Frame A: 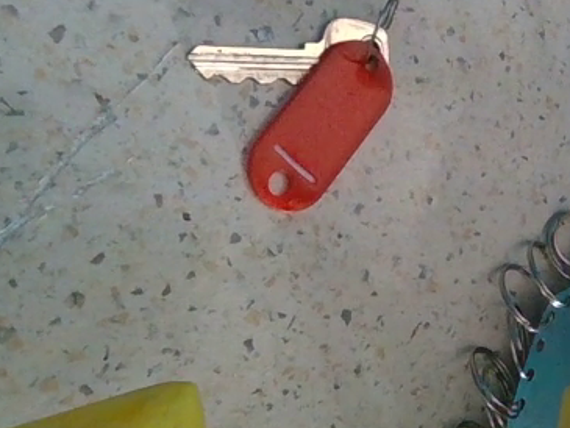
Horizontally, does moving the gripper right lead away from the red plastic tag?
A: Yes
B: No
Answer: A: Yes
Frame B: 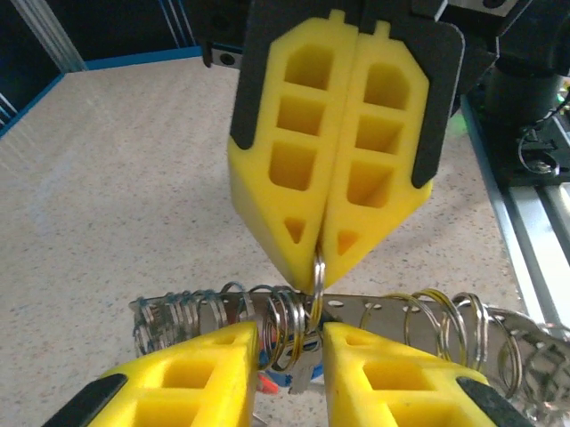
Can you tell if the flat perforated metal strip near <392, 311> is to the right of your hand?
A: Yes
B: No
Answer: A: Yes
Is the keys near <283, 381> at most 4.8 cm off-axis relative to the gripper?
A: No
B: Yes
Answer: B: Yes
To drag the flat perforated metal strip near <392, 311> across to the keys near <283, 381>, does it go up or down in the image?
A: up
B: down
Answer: B: down
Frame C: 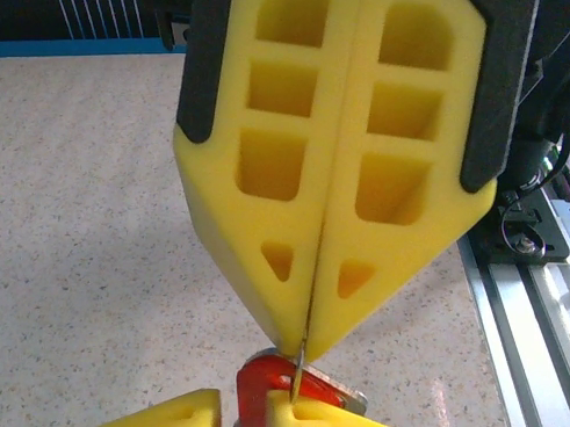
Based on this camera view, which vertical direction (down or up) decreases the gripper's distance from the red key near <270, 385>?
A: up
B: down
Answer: A: up
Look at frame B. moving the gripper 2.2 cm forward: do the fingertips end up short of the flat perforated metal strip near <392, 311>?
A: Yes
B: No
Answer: B: No
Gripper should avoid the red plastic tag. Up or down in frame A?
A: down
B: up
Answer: A: down
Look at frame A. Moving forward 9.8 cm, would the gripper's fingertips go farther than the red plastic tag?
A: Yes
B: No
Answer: A: Yes
